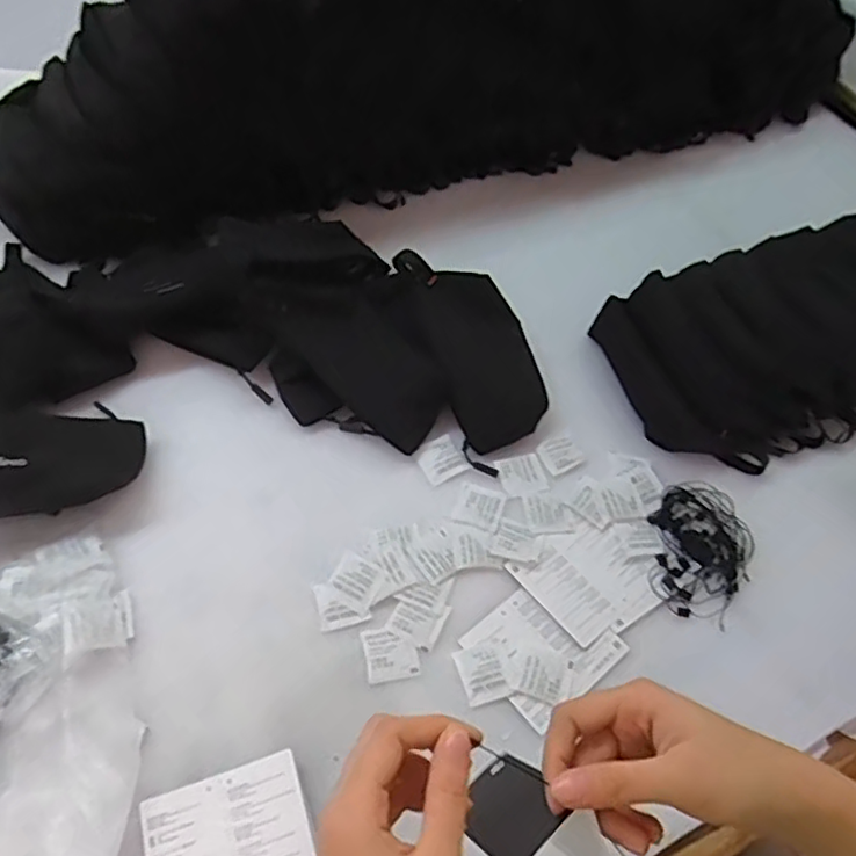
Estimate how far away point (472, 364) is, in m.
0.65
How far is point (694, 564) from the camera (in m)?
0.58
